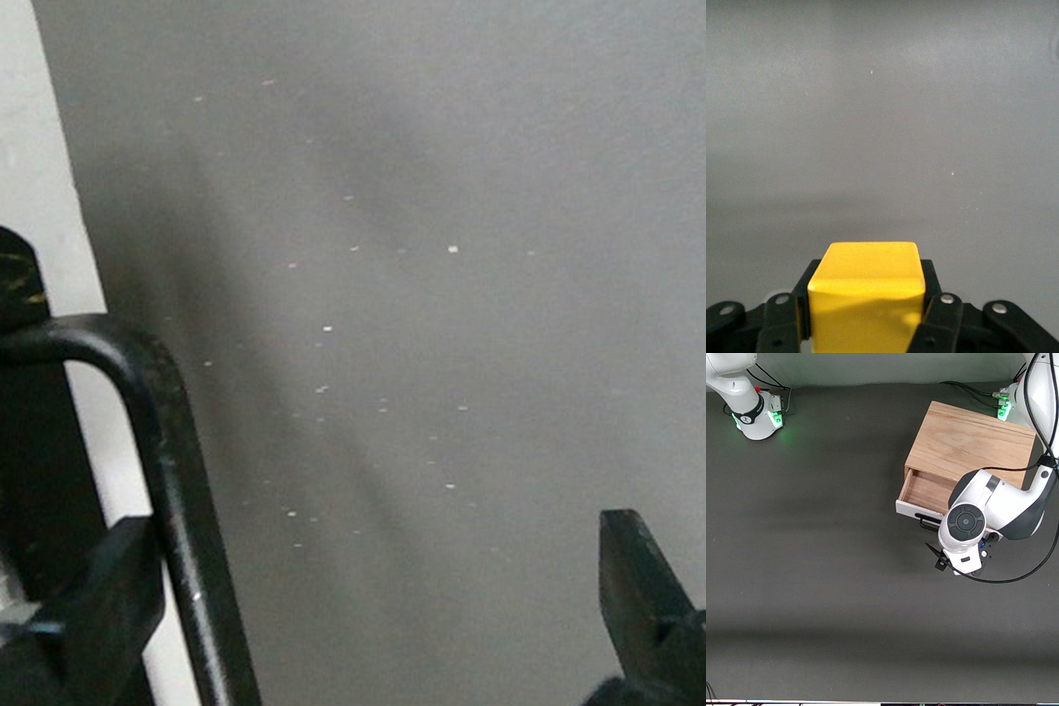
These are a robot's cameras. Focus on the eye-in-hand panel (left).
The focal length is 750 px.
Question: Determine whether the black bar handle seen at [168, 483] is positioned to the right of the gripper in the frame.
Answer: no

